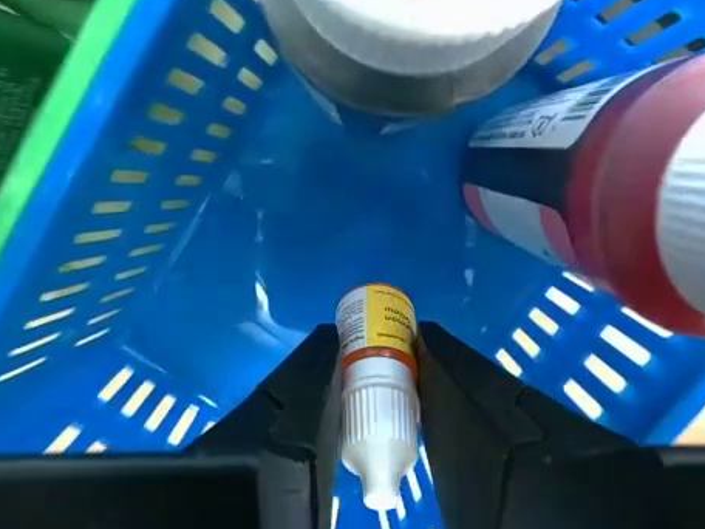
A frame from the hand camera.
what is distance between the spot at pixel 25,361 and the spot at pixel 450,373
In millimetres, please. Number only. 88
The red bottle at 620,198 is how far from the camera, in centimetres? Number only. 5.7
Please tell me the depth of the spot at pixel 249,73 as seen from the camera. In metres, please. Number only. 0.111
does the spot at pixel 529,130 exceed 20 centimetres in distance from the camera No.
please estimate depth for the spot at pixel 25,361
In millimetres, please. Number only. 104
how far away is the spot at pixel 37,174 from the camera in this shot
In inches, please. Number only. 3.1
